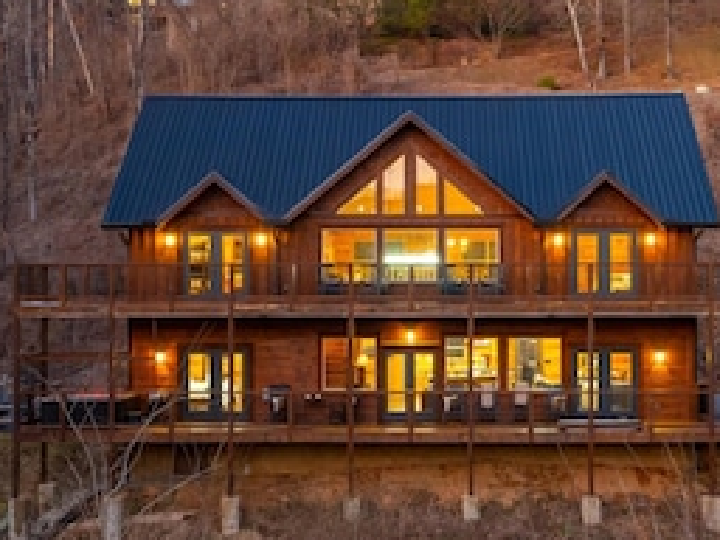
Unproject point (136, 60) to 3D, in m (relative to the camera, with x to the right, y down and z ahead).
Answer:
(-9.03, -8.51, 43.95)

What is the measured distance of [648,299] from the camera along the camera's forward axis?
2109cm

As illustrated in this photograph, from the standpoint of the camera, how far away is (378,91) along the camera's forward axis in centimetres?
4268

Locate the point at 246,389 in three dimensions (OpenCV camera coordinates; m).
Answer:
(-2.40, 2.55, 22.85)

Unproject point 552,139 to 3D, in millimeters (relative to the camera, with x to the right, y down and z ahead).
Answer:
(4456, -3015, 24340)

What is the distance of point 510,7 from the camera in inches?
1999

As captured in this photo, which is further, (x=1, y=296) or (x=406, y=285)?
(x=1, y=296)

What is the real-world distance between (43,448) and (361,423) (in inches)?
263

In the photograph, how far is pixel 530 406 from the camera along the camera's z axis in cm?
2055

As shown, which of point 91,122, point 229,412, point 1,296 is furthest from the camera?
point 91,122

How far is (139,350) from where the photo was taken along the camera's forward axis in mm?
23404

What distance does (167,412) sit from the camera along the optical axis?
22.1 meters

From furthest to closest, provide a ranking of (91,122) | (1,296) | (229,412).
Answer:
1. (91,122)
2. (1,296)
3. (229,412)

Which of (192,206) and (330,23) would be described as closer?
(192,206)

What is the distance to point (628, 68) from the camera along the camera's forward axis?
4540cm

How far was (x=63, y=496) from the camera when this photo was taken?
2304 cm

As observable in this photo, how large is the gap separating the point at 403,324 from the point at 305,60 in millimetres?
26136

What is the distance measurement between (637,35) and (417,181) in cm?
3074

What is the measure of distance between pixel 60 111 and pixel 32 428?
2742 cm

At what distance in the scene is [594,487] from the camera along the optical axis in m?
21.4

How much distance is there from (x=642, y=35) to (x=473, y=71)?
9525 mm

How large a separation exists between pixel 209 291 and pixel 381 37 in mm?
30738
